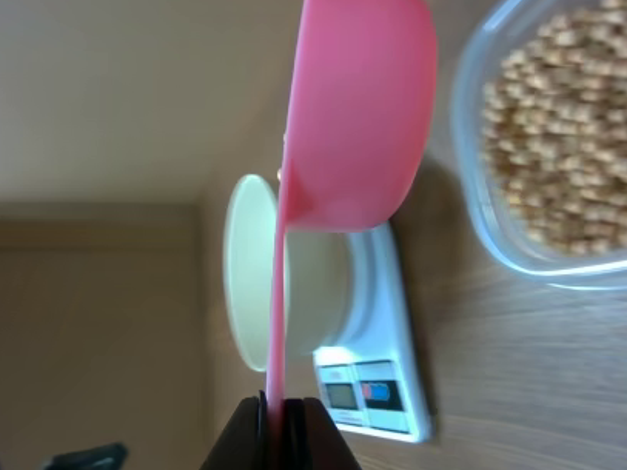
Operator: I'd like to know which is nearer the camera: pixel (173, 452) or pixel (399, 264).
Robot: That's pixel (399, 264).
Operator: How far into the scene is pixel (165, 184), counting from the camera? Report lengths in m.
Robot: 1.083 meters or so.
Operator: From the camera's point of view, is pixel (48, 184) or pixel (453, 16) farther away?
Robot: I think pixel (48, 184).
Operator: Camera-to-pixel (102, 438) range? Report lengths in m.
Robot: It's 1.043 meters away.
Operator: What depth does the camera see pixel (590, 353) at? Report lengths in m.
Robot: It's roughly 0.253 meters from the lens.
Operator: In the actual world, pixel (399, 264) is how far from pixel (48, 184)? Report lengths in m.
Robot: 0.859 meters
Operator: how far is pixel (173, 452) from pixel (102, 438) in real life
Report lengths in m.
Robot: I get 0.156 meters.
